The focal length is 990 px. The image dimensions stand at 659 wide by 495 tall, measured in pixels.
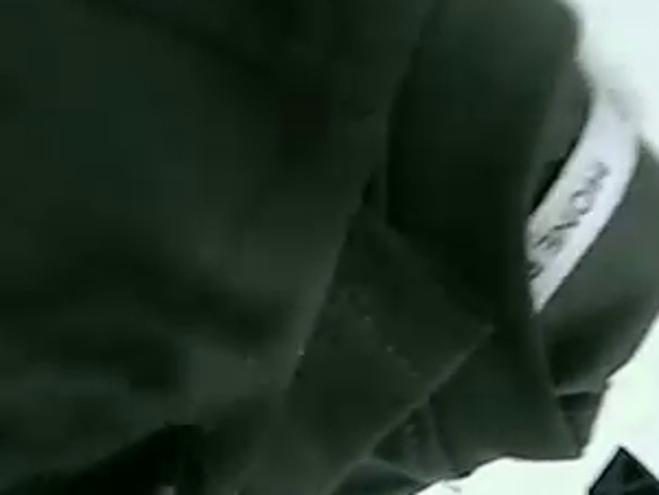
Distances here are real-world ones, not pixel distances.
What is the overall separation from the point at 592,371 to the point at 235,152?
61 millimetres

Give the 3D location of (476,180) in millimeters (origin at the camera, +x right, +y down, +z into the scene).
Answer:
(20, -9, 141)

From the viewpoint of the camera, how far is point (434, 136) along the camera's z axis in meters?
0.139

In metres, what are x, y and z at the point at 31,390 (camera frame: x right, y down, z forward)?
(-0.042, 0.020, 0.136)

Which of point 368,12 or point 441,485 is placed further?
point 441,485

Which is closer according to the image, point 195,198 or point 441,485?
point 195,198

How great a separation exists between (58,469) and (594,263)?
8.3cm

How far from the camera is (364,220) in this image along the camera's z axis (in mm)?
138

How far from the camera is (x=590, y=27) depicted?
150 mm

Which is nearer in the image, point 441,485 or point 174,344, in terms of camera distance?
point 174,344

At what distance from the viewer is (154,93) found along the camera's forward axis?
0.131 meters

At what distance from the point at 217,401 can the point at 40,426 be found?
0.084 ft

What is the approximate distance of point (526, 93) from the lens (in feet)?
0.449

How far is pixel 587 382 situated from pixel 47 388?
0.256 ft

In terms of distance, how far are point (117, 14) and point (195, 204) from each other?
0.027 metres

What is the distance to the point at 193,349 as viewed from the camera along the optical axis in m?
0.136

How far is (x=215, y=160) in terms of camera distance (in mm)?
133

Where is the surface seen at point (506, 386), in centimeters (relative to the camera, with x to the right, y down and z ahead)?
(2.5, 2.0, 14.4)

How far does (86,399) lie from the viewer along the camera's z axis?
13.7 centimetres

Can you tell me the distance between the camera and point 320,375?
0.141m

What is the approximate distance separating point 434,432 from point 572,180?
0.041 metres
